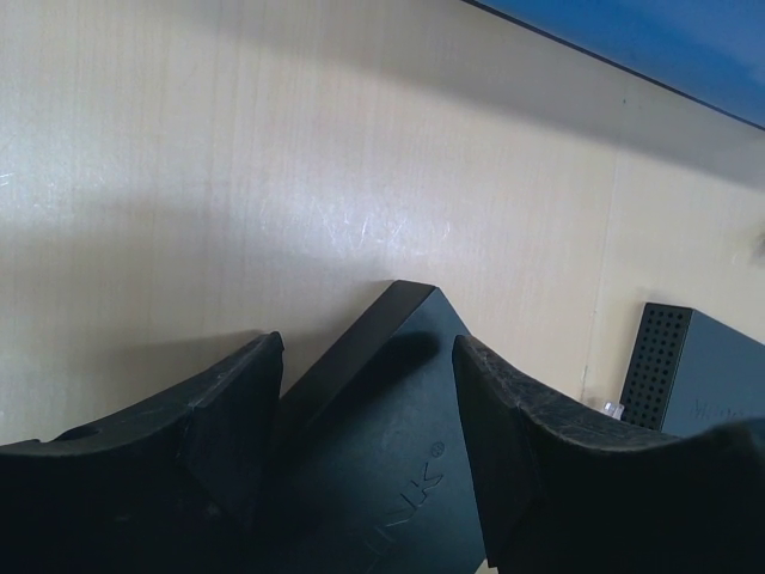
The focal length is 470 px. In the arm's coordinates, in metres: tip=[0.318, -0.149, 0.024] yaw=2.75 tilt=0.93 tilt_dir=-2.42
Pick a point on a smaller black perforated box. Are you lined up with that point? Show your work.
Smaller black perforated box: at (697, 371)
Where the gripper would land if lowered straight down: (367, 344)
Gap right in the picture ≈ 0.195 m
Gap up in the picture ≈ -0.034 m
Picture right, in the arm's axes = (cos(yaw), sin(yaw)) = (cos(2.75), sin(2.75)) = (-0.924, 0.382)
Picture up, in the arm's axes = (-sin(yaw), cos(yaw)) = (-0.382, -0.924)
Move = gap right * picture right + gap up * picture up = 0.195 * (-0.924, 0.382) + (-0.034) * (-0.382, -0.924) = (-0.167, 0.106) m
Target = tip + move = (0.318, -0.149) + (-0.167, 0.106) = (0.151, -0.043) m
Distance to move = sqrt((-0.167)^2 + 0.106^2) = 0.198 m
Lined up (within 0.02 m)? 0.198 >= 0.02, so no
